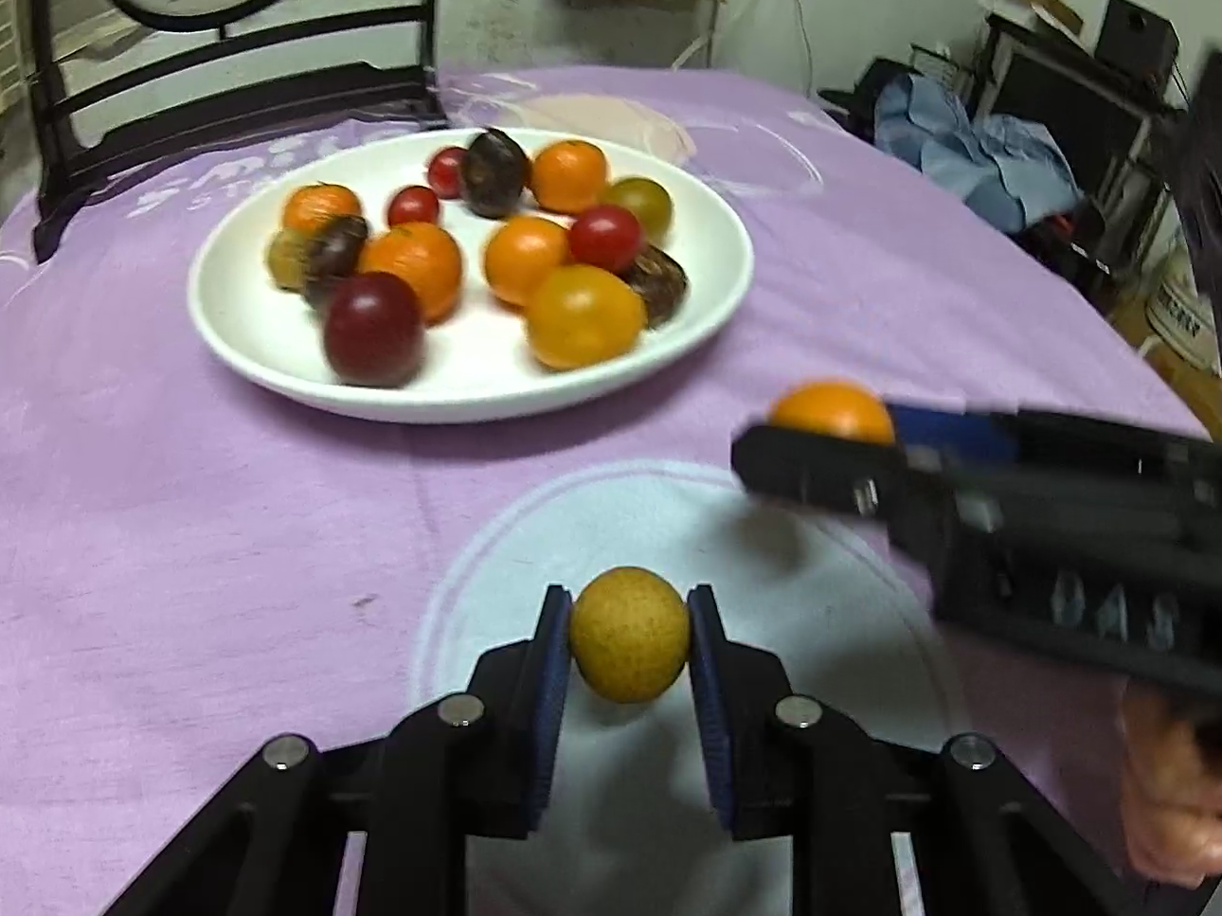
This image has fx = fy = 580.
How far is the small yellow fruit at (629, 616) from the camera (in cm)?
11.1
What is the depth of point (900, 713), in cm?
14.5
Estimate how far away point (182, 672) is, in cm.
11.9
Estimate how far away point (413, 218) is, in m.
0.25
